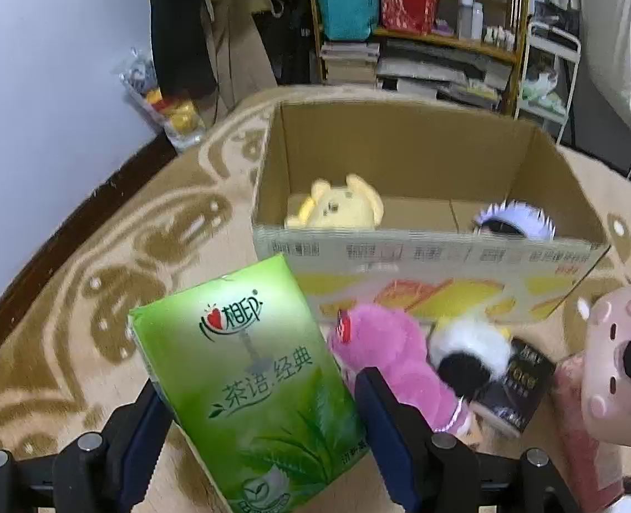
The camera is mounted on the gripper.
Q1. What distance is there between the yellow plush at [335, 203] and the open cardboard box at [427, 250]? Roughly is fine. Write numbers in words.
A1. One hundred nine millimetres

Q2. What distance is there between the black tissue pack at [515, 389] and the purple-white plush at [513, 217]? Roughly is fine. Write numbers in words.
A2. One hundred thirty-seven millimetres

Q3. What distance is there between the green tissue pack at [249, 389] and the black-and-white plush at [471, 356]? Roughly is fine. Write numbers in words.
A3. One hundred seventy-nine millimetres

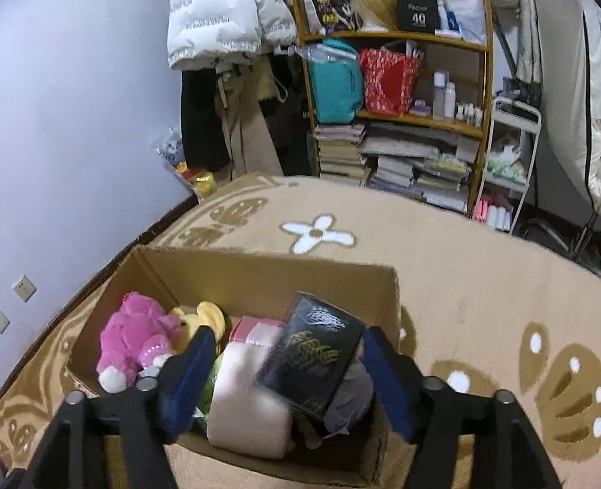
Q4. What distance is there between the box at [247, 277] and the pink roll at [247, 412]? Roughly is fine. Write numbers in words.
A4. One hundred eleven millimetres

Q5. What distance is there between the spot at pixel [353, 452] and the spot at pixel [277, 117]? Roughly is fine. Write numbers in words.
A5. One thousand one hundred fifty-one millimetres

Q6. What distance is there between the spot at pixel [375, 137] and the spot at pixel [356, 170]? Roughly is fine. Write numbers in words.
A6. One hundred sixty-one millimetres

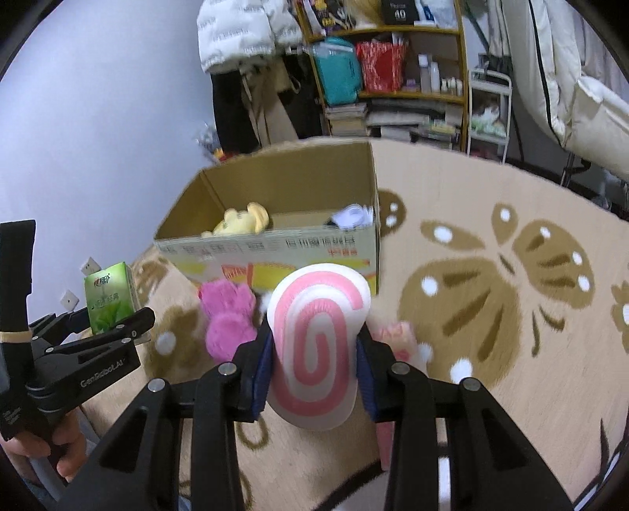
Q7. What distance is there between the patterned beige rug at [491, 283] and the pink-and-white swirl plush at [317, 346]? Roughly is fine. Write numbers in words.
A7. Two hundred forty-three millimetres

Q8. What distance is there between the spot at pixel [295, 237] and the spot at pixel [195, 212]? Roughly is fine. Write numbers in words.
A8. One hundred ninety-eight millimetres

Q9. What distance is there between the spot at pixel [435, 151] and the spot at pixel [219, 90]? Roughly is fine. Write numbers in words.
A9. Nine hundred ninety-two millimetres

